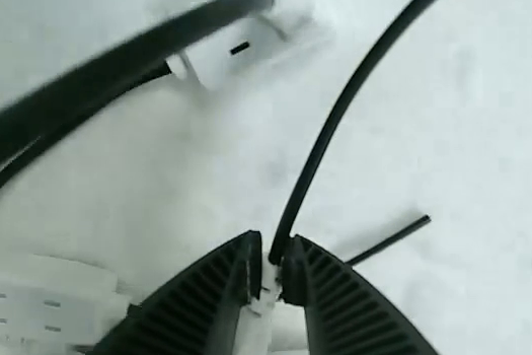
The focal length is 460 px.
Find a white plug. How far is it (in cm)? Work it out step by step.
Pixel: (50, 299)
Edge pixels: (47, 340), (55, 258)
Apparent size = √((55 - 47)² + (340 - 258)²) = 82 px
True size ≈ 3.2 cm
Depth = focal length · true size / apparent size = 460 · 3.2 / 82 = 18.0 cm
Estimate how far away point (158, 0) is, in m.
0.160
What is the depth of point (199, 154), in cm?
17.6
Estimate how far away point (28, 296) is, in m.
0.177
